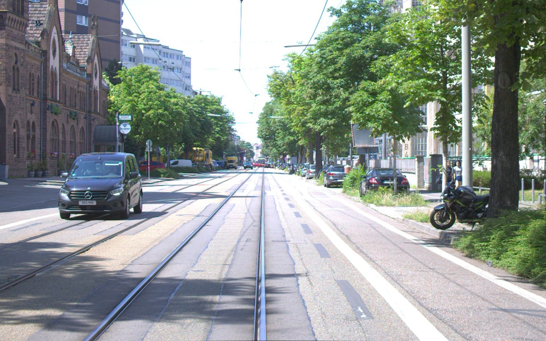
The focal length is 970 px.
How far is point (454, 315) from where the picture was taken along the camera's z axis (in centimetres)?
998

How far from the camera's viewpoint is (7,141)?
5672 cm

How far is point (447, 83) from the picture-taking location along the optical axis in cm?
2628

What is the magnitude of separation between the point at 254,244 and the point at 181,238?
1986mm

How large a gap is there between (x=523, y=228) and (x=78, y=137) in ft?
206

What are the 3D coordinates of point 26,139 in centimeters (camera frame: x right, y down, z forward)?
(-1492, -168, 5942)

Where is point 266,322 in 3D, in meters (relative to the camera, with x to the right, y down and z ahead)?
(-0.04, 1.51, 9.53)

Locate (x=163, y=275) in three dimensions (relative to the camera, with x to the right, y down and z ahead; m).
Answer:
(-1.48, 1.48, 13.37)

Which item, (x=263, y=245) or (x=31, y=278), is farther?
(x=263, y=245)

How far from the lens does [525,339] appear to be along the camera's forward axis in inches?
347

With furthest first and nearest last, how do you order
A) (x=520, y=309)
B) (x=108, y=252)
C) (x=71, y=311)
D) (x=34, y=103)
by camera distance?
(x=34, y=103), (x=108, y=252), (x=520, y=309), (x=71, y=311)

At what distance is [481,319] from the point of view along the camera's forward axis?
9.94m

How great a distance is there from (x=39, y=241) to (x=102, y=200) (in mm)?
7110

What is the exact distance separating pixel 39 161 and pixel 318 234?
44567 mm

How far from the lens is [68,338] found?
27.8 ft

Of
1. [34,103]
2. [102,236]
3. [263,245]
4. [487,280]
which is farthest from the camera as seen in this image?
[34,103]

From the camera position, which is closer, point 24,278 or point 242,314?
point 242,314

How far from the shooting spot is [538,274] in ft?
46.1

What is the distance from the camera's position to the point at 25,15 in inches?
2295

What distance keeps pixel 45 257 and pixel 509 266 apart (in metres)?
7.42

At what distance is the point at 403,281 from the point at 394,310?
264 centimetres

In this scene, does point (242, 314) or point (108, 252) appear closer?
point (242, 314)

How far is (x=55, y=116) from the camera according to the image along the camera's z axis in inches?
2602
